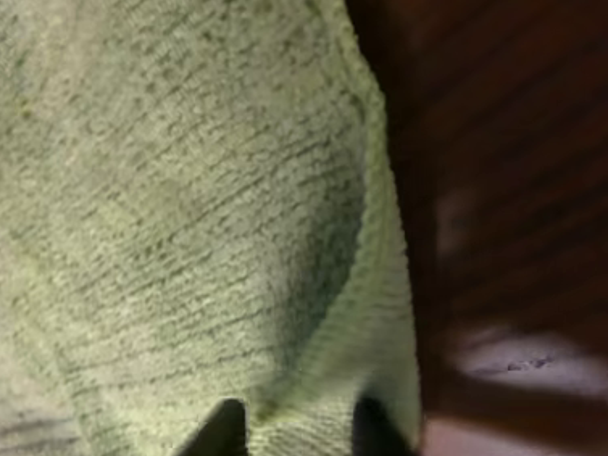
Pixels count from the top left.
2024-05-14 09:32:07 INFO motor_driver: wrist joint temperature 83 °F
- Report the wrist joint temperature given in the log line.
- The wrist joint temperature is 83 °F.
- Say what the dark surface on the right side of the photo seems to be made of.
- It seems to be made of dark wood.
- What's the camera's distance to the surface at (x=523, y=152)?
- 71 millimeters
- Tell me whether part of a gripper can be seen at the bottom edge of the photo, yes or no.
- Yes, two dark tips.
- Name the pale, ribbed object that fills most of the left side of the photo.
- It is a light green cloth, which looks like a towel.
